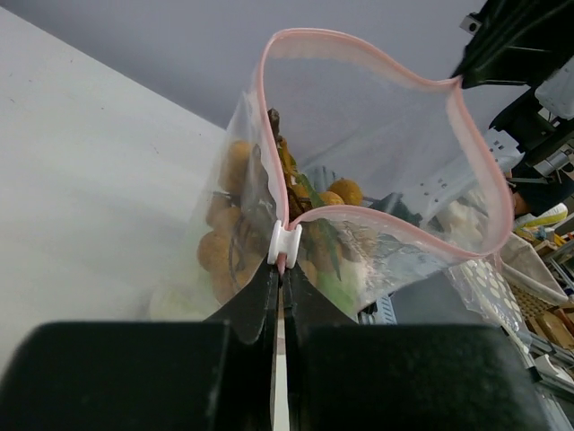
the spot at (158, 56) vs the white slider seen at (286, 242) depth delta ... 23.0 inches.
sensor-to-spot at (66, 312) distance ... 12.5 inches.
camera depth of the spot at (140, 297) ... 14.5 inches.
the spot at (289, 238) distance from lens ... 4.7 inches.
estimated depth of the spot at (147, 222) ... 17.4 inches.
the spot at (95, 21) camera range ... 26.1 inches.
3D distance between the spot at (289, 238) and the spot at (66, 312) ... 11.6 inches.
